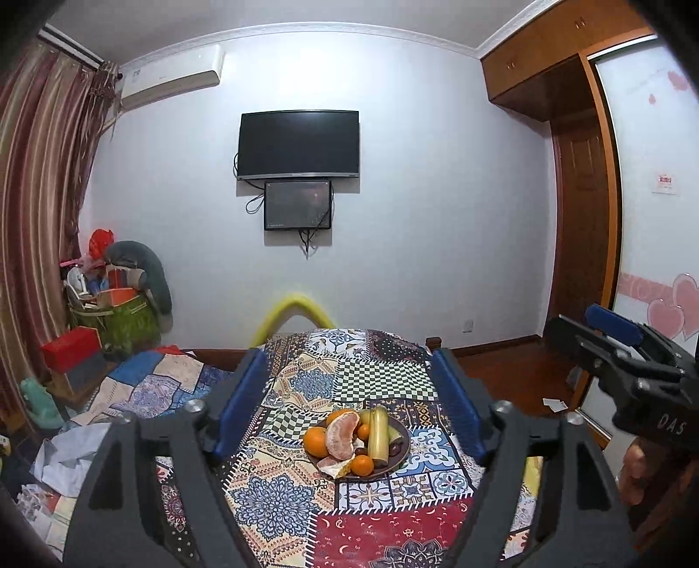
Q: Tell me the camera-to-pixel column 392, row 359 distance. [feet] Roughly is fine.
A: 3ft
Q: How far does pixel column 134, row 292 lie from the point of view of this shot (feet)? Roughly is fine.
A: 4ft
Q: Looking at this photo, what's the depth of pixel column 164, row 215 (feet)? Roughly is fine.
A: 5ft
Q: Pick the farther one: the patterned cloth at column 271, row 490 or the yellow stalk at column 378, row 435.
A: the yellow stalk
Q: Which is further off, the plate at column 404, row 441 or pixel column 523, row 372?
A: pixel column 523, row 372
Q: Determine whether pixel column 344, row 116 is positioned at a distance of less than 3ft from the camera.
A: no
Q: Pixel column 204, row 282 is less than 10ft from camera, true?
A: yes
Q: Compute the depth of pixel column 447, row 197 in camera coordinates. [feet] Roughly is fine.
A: 5ft
